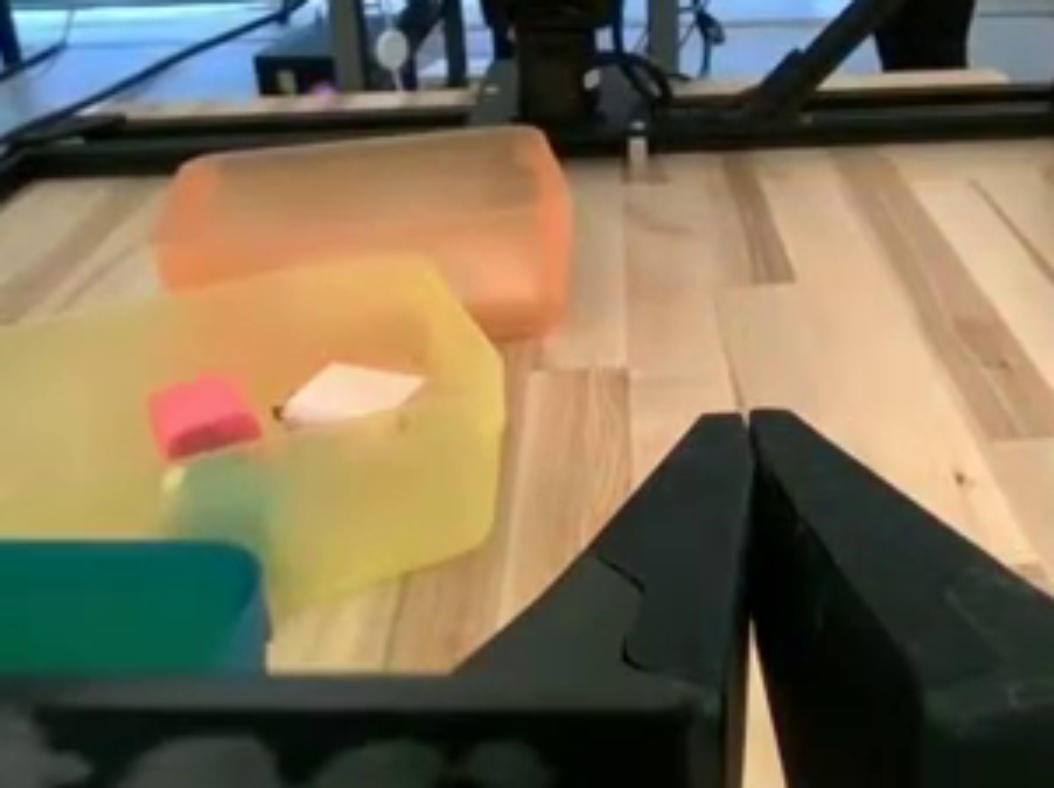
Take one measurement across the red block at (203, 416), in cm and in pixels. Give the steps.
Actual size ≈ 3.3 cm
Endpoints: (156, 429), (248, 404)
Size in pixels = √((248 − 156)² + (429 − 404)²) = 95 px
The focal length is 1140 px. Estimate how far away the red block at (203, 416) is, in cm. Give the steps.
Distance = focal length × actual size / size in pixels = 1140 × 3.3 / 95 = 39.6 cm
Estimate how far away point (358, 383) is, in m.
0.446
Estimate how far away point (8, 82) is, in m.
4.017
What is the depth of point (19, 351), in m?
0.412
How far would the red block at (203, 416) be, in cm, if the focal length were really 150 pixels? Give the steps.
Distance = focal length × actual size / size in pixels = 150 × 3.3 / 95 = 5.2 cm
